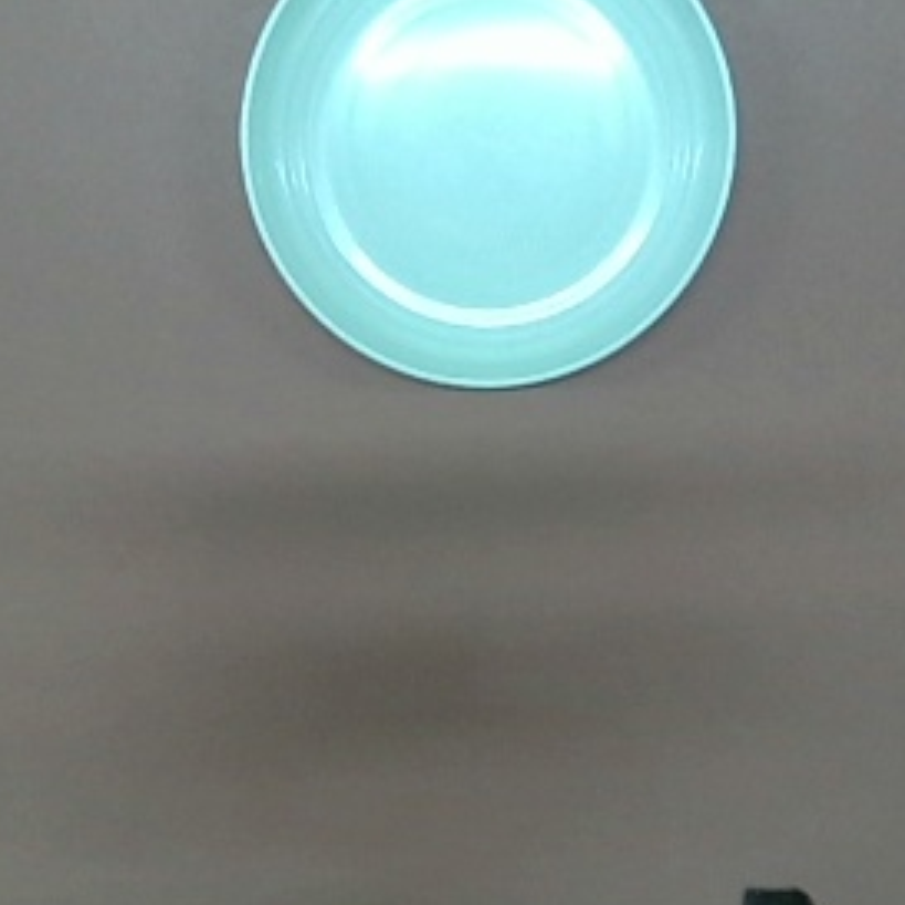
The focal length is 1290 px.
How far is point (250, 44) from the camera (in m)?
0.532
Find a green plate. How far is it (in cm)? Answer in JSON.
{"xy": [485, 127], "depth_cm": 52.9}
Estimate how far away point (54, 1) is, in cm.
53.0
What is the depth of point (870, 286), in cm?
54.4
